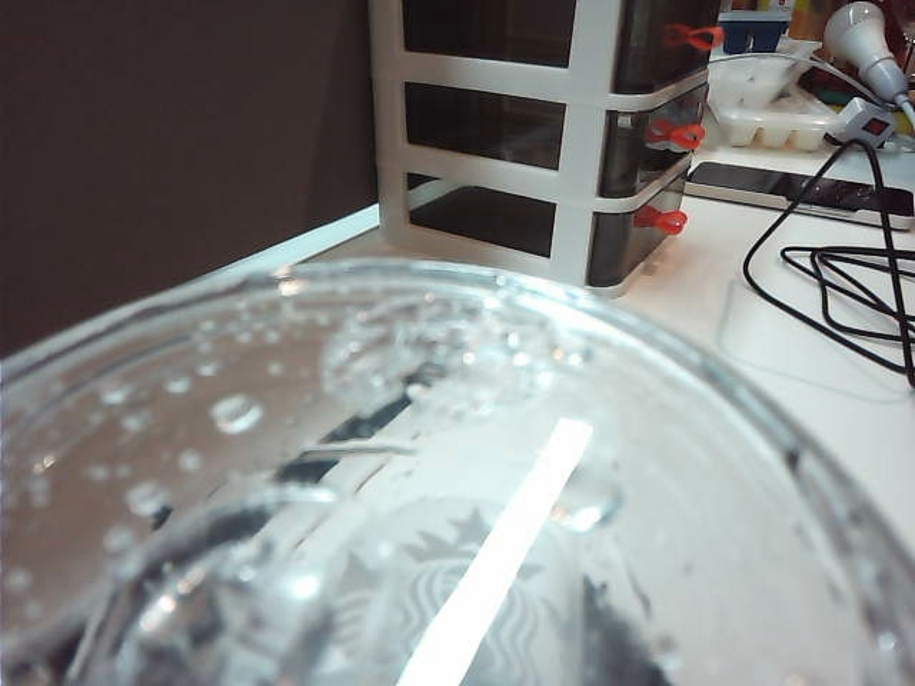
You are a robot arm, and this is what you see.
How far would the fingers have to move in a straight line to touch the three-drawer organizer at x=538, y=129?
Distance is 0.286 m.

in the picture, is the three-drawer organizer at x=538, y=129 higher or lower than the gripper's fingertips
The three-drawer organizer at x=538, y=129 is higher in the picture.

